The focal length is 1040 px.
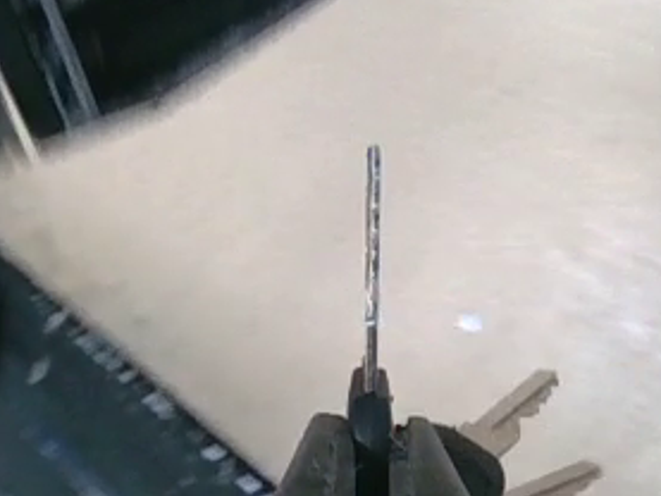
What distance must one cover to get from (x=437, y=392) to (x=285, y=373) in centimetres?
6.8

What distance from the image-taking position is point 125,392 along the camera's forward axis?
1.400 feet

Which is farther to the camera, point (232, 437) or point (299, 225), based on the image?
point (232, 437)

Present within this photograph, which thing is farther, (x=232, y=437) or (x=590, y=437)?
(x=232, y=437)

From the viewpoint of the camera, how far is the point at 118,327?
43.1 centimetres

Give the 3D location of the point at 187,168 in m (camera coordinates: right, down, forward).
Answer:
(-0.052, -0.029, 0.386)

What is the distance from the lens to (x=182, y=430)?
40.2cm

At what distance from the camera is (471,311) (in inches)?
11.92

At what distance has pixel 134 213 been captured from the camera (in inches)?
16.22

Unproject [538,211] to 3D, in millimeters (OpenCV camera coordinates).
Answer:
(57, -10, 283)

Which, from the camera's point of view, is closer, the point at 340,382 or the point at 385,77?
the point at 385,77

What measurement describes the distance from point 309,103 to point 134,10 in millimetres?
191

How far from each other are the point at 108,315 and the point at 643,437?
0.791 ft

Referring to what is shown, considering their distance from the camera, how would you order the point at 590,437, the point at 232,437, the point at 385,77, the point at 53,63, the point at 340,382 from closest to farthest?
the point at 53,63
the point at 590,437
the point at 385,77
the point at 340,382
the point at 232,437

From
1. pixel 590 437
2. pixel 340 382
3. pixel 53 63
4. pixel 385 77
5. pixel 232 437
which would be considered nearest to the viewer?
pixel 53 63

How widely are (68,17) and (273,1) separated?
1.31 inches

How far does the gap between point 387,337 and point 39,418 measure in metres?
0.216

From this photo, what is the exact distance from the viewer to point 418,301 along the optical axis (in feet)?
1.038

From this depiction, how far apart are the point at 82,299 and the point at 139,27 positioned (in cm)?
30.9

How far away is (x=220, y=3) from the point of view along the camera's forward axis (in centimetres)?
15.7

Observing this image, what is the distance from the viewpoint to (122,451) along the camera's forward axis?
0.431 metres

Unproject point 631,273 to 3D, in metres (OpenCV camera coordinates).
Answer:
(0.078, 0.007, 0.265)

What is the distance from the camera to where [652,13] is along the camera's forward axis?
0.255 meters
